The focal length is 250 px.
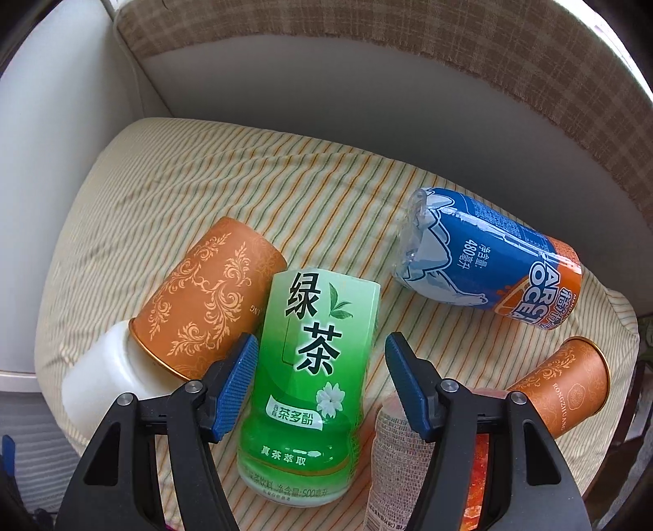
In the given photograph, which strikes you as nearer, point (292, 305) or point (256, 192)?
point (292, 305)

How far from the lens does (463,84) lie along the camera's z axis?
0.162m

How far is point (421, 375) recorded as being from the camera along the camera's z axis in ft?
0.260

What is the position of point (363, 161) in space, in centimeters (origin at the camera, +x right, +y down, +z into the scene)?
(3.4, -9.1, 19.0)

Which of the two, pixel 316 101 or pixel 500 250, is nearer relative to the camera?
pixel 500 250

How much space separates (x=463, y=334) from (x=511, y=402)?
0.334ft

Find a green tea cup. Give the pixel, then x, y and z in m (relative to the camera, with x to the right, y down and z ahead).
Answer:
[314, 392], at (-0.003, 0.051, 0.098)

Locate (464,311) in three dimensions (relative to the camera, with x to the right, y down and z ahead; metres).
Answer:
(0.101, 0.028, 0.157)

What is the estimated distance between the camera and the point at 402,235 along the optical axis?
13.5cm

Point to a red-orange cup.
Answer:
[565, 388]

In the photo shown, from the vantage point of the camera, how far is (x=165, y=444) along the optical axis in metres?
0.141

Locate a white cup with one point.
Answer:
(97,388)

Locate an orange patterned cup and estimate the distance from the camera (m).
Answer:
(208, 298), 0.112 m

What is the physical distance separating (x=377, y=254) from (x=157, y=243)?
0.184 m

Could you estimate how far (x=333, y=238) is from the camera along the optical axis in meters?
0.176

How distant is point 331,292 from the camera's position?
109 mm

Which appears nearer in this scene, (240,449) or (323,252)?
(240,449)

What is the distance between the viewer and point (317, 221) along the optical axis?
0.180 m

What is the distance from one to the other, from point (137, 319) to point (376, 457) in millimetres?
140

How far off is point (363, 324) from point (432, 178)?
0.147 metres

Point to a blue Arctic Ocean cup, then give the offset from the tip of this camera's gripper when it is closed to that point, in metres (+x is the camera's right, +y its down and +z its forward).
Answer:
(485, 262), offset (0.080, -0.041, -0.024)

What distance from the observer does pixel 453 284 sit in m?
0.114
